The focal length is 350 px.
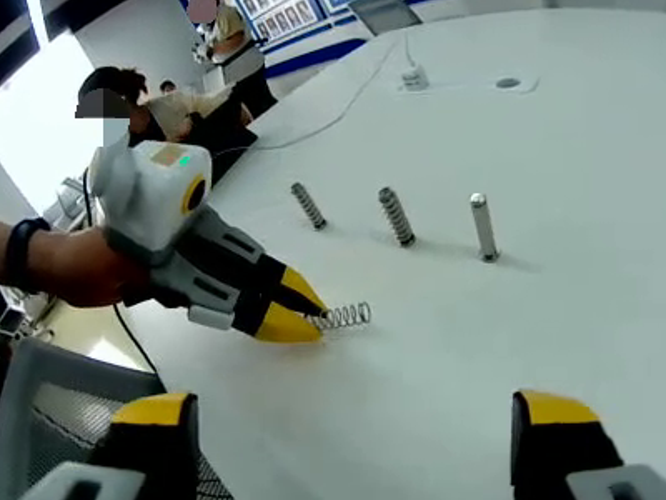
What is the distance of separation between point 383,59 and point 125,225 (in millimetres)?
833

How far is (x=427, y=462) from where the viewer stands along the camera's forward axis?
0.558ft

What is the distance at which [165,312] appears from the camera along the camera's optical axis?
0.42 m

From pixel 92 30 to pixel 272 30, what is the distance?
99.54 inches

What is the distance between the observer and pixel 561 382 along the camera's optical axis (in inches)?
6.36

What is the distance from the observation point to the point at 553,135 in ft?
1.02

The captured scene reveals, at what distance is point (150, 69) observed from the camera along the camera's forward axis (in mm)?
3707

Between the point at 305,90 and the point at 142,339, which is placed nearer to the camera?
the point at 142,339

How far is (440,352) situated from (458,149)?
250 millimetres

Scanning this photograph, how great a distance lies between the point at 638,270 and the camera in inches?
6.82

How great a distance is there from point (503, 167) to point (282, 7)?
3329mm

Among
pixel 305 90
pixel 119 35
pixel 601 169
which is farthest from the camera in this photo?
pixel 119 35

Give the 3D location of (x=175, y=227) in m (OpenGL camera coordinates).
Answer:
(-0.099, 0.013, -0.206)

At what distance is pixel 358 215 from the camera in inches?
14.57

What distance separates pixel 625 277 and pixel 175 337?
43.1 centimetres

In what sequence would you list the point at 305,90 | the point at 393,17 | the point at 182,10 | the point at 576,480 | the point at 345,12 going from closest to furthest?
1. the point at 576,480
2. the point at 305,90
3. the point at 393,17
4. the point at 345,12
5. the point at 182,10

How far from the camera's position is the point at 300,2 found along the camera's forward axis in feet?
8.37

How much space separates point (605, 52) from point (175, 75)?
15.813 ft

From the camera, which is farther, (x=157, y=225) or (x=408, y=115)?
(x=408, y=115)

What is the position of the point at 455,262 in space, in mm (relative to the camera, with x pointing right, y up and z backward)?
(96, -10, -265)

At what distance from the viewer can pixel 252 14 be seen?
3.02 m

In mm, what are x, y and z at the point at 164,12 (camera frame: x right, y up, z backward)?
(-2363, 3152, -3546)

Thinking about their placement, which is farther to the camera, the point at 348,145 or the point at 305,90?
the point at 305,90
